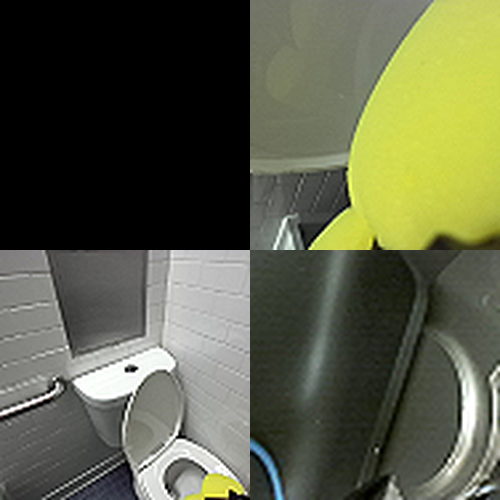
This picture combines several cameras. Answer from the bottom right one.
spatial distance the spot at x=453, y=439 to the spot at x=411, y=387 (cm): 4.1
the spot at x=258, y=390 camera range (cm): 17.8
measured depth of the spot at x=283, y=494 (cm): 19.2
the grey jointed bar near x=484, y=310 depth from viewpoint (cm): 17.0
